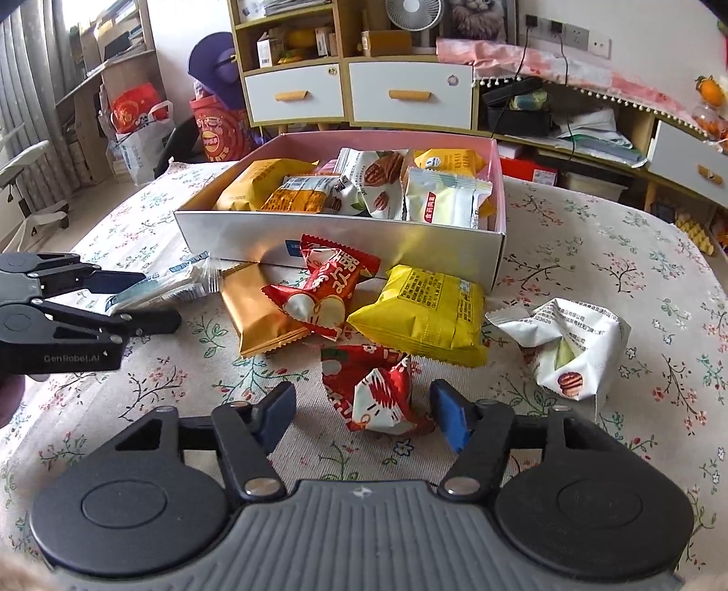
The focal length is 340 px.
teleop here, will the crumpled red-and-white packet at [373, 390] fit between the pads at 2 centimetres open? no
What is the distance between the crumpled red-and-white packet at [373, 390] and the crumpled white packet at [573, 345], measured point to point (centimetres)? approximately 9.2 centimetres
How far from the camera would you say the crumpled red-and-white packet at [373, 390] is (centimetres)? approximately 12.4 centimetres
